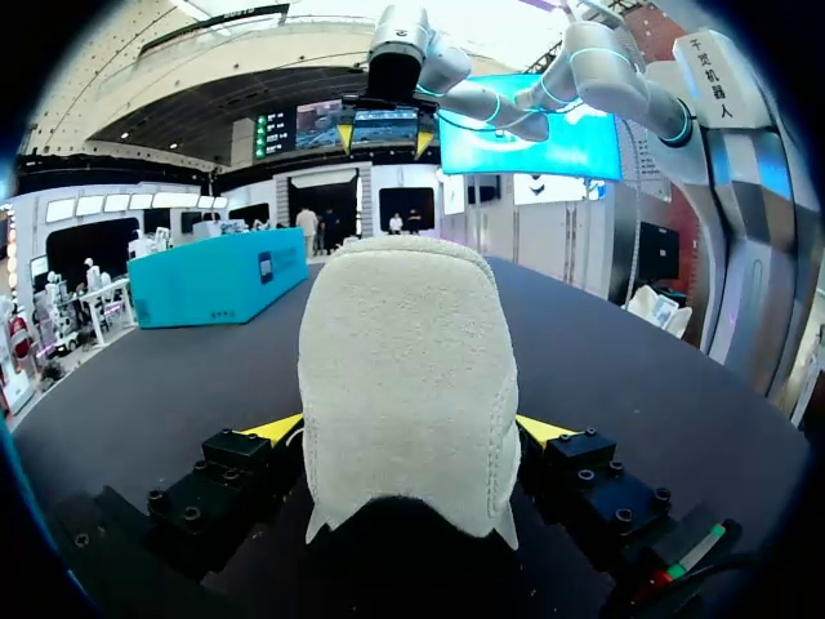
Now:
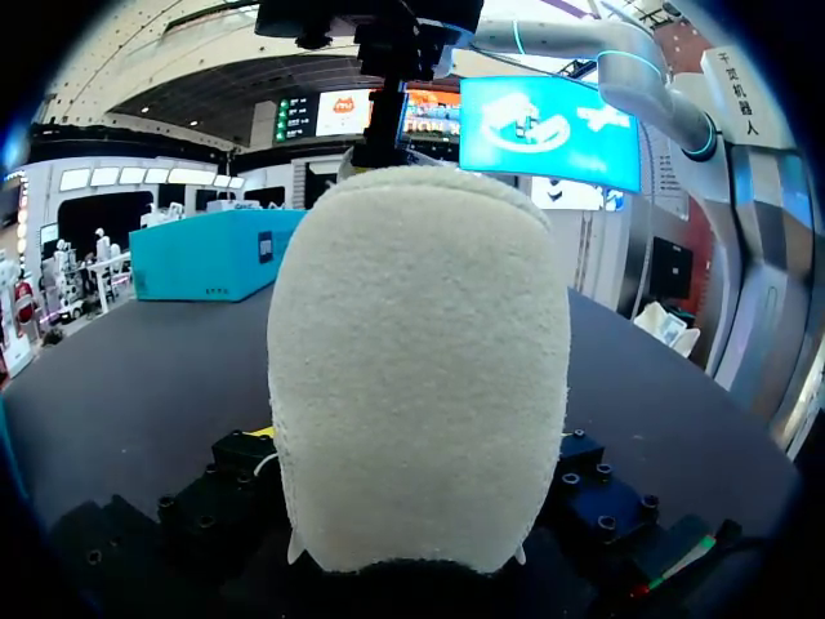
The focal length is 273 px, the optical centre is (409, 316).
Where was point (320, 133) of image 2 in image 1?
[299, 147]
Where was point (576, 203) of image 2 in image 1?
[559, 195]
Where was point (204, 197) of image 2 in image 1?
[189, 220]
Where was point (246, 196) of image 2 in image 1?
[231, 215]
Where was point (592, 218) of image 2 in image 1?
[576, 208]
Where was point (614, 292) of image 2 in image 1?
[604, 279]
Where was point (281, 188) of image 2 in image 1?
[265, 205]
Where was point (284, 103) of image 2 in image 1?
[261, 119]
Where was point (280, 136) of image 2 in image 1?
[260, 152]
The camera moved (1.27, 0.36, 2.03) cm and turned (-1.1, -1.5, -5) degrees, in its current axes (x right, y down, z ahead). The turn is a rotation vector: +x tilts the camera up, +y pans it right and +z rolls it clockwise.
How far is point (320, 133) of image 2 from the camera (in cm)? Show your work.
Same point in image 1: (299, 147)
Lens distortion: too large to triangulate
Depth ~ 465.0 cm
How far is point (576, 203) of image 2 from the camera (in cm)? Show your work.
Same point in image 1: (559, 195)
Lens distortion: too large to triangulate
Depth ~ 303.8 cm
